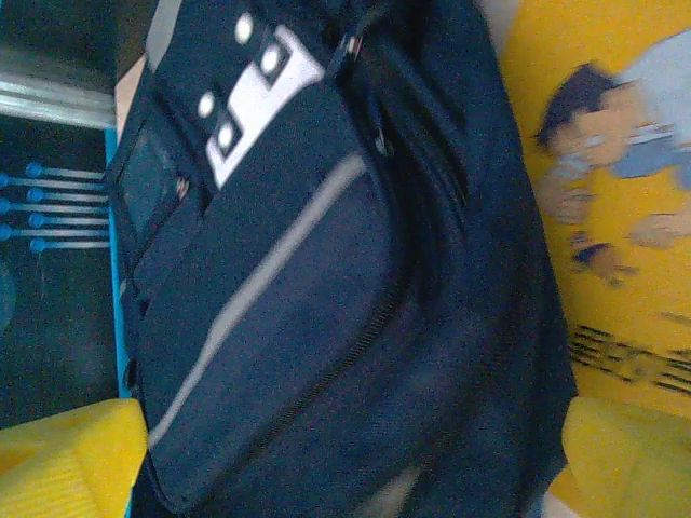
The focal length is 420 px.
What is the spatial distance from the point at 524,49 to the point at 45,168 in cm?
67.9

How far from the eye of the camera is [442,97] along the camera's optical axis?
0.166 metres

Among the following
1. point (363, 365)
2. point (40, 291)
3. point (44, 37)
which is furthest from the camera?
point (40, 291)

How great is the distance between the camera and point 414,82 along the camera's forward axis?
17.0 centimetres

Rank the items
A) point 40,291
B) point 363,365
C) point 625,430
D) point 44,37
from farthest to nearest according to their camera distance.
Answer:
point 40,291 → point 44,37 → point 363,365 → point 625,430

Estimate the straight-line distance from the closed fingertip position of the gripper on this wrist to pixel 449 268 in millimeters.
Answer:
74

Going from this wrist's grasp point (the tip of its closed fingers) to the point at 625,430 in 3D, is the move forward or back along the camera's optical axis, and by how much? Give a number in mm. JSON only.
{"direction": "back", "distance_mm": 19}

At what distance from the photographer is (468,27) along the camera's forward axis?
16.2 centimetres

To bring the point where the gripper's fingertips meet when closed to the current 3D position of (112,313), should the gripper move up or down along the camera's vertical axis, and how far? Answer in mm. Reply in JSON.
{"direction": "down", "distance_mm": 46}

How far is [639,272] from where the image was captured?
14.8 centimetres

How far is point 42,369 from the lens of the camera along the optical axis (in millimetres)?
611

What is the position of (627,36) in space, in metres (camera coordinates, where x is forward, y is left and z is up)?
(0.149, -0.100, 0.081)

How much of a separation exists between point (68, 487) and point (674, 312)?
6.84 inches

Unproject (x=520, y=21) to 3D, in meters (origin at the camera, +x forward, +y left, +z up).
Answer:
(0.178, -0.074, 0.103)

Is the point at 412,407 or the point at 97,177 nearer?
the point at 412,407

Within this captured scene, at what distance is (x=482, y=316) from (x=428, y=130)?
7.6 cm

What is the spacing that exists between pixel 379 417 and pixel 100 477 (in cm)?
10.6

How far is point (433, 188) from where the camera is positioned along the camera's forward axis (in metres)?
0.157

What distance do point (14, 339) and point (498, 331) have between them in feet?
2.267

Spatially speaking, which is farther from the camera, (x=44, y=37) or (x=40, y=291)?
(x=40, y=291)

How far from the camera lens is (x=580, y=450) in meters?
0.088

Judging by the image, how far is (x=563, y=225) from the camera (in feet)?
0.553

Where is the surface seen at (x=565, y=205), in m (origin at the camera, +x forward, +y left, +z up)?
(0.167, -0.087, 0.023)

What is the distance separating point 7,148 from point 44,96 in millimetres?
90

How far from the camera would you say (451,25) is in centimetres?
16.7

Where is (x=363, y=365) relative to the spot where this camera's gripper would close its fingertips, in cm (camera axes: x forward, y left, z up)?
(7.2, -0.5, -0.5)

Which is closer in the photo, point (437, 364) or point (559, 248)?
point (437, 364)
